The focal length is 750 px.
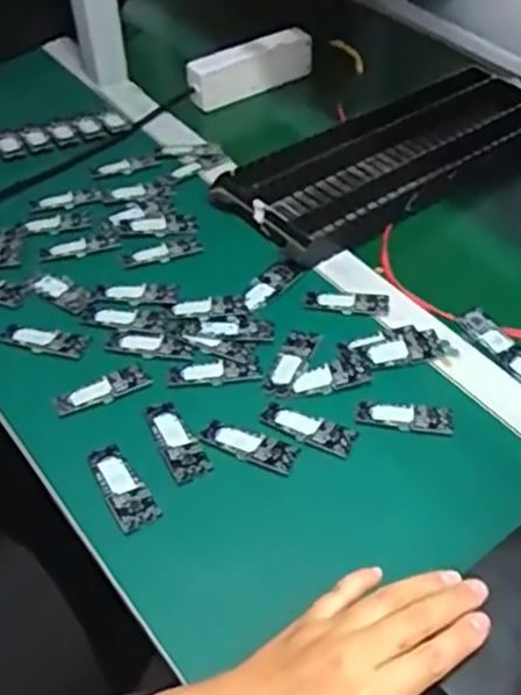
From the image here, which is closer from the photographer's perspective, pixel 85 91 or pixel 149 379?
pixel 149 379

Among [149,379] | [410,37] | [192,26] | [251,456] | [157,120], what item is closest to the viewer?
[251,456]

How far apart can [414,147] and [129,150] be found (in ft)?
1.051

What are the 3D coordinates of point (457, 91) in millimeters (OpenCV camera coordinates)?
(238, -308, 901)

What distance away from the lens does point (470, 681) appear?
38.2cm

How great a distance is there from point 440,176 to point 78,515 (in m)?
0.511

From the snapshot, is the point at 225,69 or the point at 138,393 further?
the point at 225,69

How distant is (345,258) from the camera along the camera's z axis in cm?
72.9

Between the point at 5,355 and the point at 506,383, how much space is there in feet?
1.353

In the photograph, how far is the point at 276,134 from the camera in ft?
3.253

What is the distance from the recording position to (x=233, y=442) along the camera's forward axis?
1.864ft

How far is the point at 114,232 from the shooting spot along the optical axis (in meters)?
0.752

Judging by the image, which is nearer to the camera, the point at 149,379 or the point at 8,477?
the point at 149,379

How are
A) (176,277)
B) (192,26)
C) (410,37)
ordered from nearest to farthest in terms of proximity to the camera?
(176,277)
(410,37)
(192,26)

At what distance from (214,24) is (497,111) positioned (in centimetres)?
86.2

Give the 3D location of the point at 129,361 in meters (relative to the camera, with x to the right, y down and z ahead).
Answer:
(-0.107, 0.012, 0.627)

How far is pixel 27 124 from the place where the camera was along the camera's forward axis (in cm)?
89.5

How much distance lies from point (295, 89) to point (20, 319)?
0.522 metres

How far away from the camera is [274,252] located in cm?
71.3

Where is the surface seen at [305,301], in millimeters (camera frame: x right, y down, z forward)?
(41, -41, 671)

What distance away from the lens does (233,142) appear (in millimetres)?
979

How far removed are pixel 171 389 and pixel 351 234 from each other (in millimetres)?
258

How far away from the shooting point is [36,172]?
83.3cm
